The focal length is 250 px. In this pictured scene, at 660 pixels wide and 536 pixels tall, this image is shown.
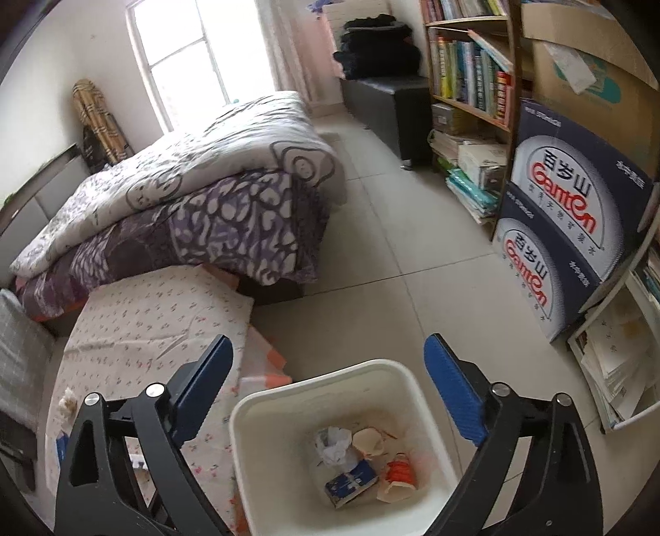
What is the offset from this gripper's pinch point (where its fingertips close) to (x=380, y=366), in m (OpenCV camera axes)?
(0.056, 0.074, 0.145)

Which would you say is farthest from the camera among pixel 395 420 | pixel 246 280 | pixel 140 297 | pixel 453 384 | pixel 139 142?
pixel 139 142

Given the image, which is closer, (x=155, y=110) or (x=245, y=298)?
(x=245, y=298)

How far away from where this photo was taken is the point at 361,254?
765 millimetres

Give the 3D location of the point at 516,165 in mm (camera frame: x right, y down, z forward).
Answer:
(463, -258, 466)

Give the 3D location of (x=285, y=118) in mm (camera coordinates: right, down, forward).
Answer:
(-136, -457, 665)

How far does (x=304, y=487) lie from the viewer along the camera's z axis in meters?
0.326

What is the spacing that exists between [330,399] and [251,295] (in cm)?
43.1

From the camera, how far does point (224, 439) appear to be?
23.5 centimetres

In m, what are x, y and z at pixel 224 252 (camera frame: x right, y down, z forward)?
(-0.214, -0.036, 0.486)

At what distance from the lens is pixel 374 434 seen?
1.207 ft

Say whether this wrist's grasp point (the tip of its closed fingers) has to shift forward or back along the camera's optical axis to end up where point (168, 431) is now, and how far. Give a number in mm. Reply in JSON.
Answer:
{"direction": "back", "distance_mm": 78}

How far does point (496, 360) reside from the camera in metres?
0.464

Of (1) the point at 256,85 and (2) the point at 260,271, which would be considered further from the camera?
(1) the point at 256,85

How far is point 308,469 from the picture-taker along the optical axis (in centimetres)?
37.8

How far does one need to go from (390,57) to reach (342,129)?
2.157 ft

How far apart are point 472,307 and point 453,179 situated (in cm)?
44.0

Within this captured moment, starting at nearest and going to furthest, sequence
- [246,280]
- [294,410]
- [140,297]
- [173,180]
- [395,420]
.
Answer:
[294,410]
[395,420]
[140,297]
[173,180]
[246,280]

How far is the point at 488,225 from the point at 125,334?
1.050m

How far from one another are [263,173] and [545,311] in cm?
72.6

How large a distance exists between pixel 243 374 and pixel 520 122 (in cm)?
74.3

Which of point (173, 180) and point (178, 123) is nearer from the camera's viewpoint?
point (173, 180)

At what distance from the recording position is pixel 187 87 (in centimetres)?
170.4

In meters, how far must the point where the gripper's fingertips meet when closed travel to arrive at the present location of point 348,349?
0.467

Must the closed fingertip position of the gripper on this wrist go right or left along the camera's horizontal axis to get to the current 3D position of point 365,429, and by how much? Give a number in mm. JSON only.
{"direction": "right", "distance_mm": 60}

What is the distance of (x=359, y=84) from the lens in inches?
46.65

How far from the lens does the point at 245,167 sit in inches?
18.85
